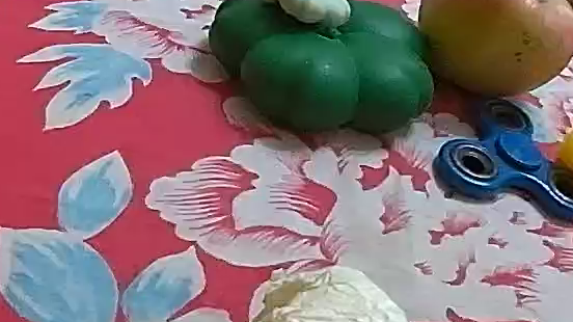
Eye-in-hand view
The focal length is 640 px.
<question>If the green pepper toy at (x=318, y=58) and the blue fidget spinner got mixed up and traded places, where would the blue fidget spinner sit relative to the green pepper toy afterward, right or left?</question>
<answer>left</answer>
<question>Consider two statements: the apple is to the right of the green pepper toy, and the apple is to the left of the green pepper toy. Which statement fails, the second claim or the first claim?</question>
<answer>the second claim</answer>
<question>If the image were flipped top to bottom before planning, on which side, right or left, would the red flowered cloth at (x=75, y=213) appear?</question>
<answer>left</answer>
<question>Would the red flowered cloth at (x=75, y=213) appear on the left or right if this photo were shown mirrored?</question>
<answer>right</answer>
